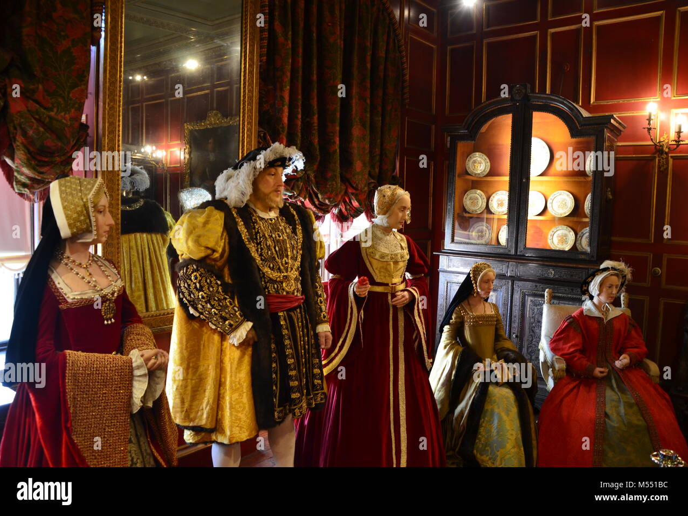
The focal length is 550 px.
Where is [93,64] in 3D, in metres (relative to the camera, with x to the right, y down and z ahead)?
(-1.14, -0.88, 2.50)

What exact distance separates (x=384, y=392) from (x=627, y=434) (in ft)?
4.22

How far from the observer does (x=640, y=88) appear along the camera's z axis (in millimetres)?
4480

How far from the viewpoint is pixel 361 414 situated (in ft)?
9.13

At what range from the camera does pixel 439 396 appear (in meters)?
3.09

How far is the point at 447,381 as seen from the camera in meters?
3.08

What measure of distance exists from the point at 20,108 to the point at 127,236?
700 millimetres

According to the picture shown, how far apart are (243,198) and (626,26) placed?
3.92 m

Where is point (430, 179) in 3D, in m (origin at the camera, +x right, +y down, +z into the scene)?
(0.84, -0.76, 5.37)

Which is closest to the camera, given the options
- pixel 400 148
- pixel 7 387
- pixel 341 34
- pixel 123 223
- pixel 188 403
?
pixel 7 387

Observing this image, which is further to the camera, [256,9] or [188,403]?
[256,9]

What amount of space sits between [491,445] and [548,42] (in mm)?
3631

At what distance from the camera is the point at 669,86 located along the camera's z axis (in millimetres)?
4363

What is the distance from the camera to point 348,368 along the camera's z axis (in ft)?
9.36

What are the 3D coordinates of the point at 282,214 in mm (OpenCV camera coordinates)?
(-274, -195, 2458)

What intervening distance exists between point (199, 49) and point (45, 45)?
902mm

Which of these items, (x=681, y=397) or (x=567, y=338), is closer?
(x=567, y=338)

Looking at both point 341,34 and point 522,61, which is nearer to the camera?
point 341,34

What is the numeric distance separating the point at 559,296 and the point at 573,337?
1352 millimetres

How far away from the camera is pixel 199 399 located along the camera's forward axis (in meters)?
2.17

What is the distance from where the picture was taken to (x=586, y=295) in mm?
3233

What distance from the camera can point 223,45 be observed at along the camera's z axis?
3.12 metres

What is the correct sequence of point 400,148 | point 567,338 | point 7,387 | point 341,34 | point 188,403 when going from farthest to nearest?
point 400,148
point 341,34
point 567,338
point 188,403
point 7,387
